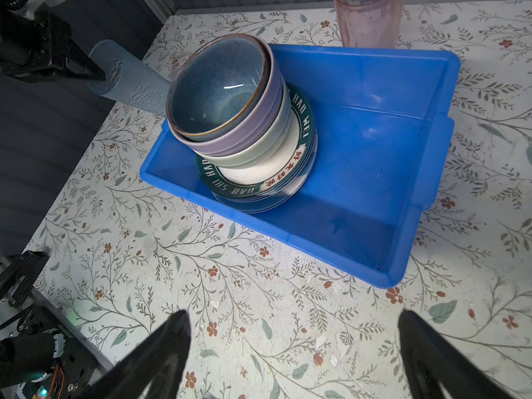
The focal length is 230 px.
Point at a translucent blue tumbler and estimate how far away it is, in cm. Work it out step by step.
Position in the image: (132, 81)
Edges: (120, 102), (137, 58)
Span in pixels = √((137 - 120)² + (102 - 58)²) = 47 px
True span ≈ 8.0 cm
Depth = focal length × true span / span in pixels = 230 × 8.0 / 47 = 39.1 cm
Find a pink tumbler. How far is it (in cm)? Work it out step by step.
Position in the image: (369, 21)
Edges: (338, 23), (399, 23)
Span in pixels = 399 - 338 = 61 px
True span ≈ 7.3 cm
Depth = focal length × true span / span in pixels = 230 × 7.3 / 61 = 27.5 cm
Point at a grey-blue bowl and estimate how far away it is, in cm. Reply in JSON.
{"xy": [219, 91], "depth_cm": 33.7}
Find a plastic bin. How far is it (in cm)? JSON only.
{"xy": [369, 155], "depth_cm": 32.9}
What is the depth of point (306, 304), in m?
0.29
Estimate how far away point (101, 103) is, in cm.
61.2
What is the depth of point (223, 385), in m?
0.29
